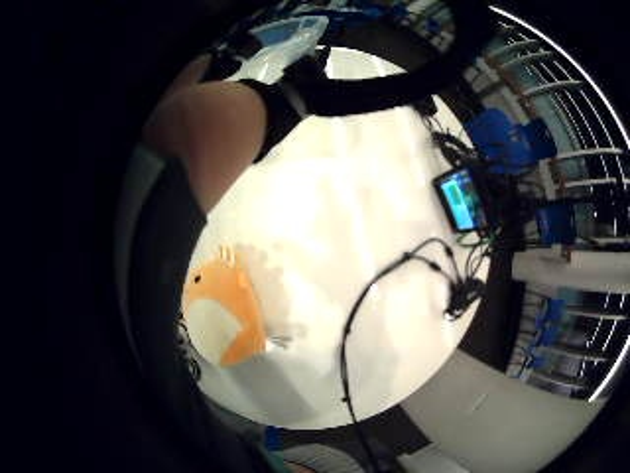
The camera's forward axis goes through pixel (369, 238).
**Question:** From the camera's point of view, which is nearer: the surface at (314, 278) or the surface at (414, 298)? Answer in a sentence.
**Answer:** Between the surface at (314, 278) and the surface at (414, 298), the lens is nearest to the surface at (314, 278).

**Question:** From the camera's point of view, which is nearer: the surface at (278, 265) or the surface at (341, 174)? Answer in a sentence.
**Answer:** Between the surface at (278, 265) and the surface at (341, 174), the lens is nearest to the surface at (278, 265).

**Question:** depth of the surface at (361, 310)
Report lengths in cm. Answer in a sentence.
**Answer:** The camera depth at the surface at (361, 310) is 23.3 centimetres.

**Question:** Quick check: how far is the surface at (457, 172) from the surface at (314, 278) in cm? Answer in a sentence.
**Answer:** The estimated distance from the surface at (314, 278) to the surface at (457, 172) is 28.9 centimetres.

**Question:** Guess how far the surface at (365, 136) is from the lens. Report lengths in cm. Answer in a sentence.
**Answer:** The surface at (365, 136) sits 25.6 centimetres from the camera.

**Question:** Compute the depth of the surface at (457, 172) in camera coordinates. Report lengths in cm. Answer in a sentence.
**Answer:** The surface at (457, 172) appears at a camera distance of 23.9 centimetres.

